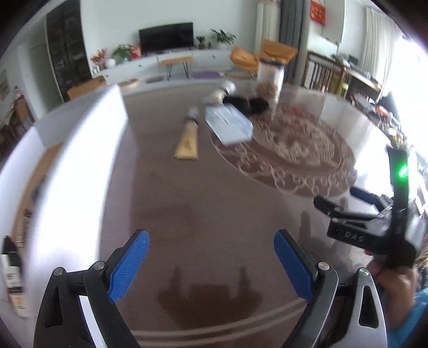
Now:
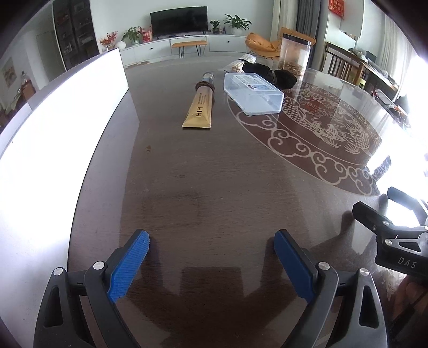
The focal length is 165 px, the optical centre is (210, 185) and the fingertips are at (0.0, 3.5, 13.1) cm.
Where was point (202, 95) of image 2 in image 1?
[189, 130]
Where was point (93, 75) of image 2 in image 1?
[102, 115]
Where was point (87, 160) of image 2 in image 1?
[102, 187]
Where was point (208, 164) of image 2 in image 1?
[195, 186]
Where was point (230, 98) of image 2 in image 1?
[211, 130]
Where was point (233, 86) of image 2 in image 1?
[213, 120]
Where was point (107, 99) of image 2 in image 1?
[113, 132]
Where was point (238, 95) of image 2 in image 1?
[217, 127]
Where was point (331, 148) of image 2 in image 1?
[292, 164]
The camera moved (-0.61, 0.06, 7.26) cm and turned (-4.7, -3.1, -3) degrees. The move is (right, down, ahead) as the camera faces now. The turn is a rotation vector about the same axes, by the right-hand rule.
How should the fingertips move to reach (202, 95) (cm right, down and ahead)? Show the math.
Same point in image 1: (189, 130)
Lens distortion: too large to triangulate
Estimated depth ~ 20.9 cm
Right of the camera ~ -1.1 cm
Down from the camera ~ -12.7 cm
Offset = (right, down, depth) - fingertips = (-1.1, -12.7, 20.9) - (0.0, 3.5, 13.1) = (-1.1, -16.2, 7.8) cm
Between the fingers? no
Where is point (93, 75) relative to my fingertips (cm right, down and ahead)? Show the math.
Same point in image 1: (102, 115)
Lens distortion: too large to triangulate
Estimated depth ~ 14.5 cm
Right of the camera ~ -16.0 cm
Down from the camera ~ -15.1 cm
Offset = (right, down, depth) - fingertips = (-16.0, -15.1, 14.5) - (0.0, 3.5, 13.1) = (-16.0, -18.6, 1.4) cm
Between the fingers? no
